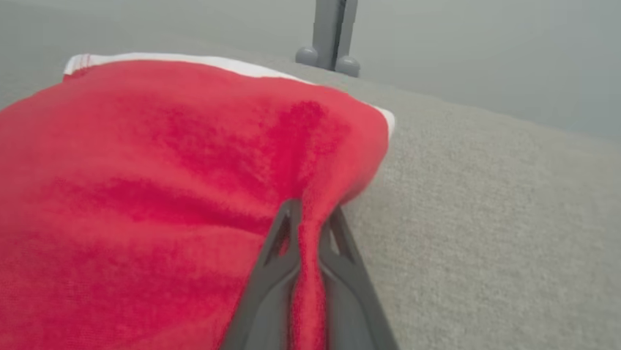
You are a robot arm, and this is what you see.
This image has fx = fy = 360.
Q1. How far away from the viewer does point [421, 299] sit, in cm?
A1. Somewhere near 13.6 centimetres.

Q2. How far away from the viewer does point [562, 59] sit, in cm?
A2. Somewhere near 49.5 centimetres.

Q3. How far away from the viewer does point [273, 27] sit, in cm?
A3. Somewhere near 60.5 centimetres.

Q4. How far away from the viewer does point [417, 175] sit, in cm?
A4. Somewhere near 19.3 centimetres.

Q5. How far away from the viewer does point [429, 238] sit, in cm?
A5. Somewhere near 15.9 centimetres.

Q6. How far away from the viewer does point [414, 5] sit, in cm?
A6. Somewhere near 51.6 centimetres.

